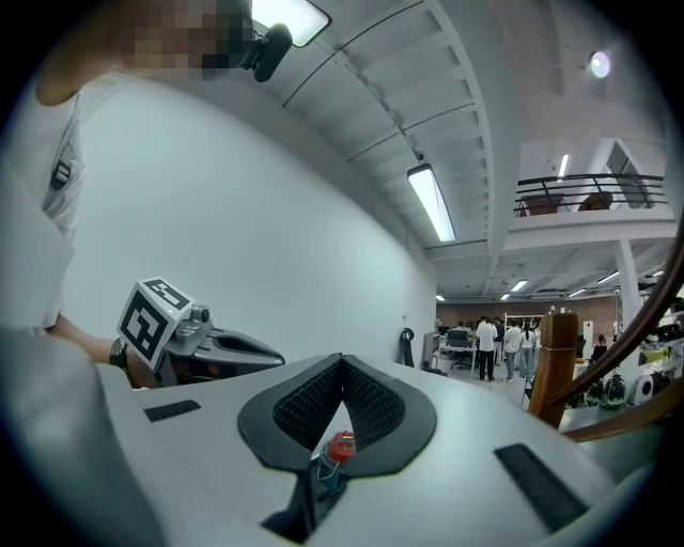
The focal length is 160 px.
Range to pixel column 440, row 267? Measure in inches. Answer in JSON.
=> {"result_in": 144.3}
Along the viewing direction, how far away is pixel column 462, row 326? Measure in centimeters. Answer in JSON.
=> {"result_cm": 459.1}
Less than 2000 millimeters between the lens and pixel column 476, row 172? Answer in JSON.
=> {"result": true}
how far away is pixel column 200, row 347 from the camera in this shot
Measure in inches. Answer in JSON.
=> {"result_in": 5.1}
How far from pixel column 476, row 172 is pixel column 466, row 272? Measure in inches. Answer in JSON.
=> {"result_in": 128.1}
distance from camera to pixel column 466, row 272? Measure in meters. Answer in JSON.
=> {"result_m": 3.592}
